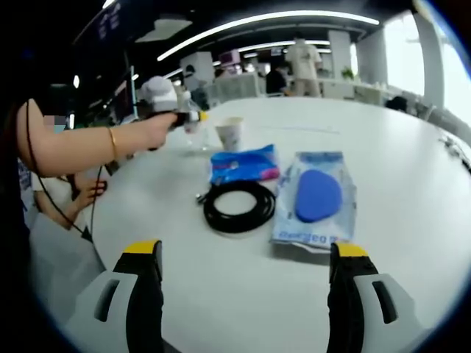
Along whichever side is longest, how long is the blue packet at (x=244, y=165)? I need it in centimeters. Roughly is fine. 13
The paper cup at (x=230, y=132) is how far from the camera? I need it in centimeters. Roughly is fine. 34
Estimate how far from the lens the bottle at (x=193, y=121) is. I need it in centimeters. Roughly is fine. 33
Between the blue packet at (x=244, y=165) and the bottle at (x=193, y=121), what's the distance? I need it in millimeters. 158
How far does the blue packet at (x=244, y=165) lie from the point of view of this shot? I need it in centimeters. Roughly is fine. 31
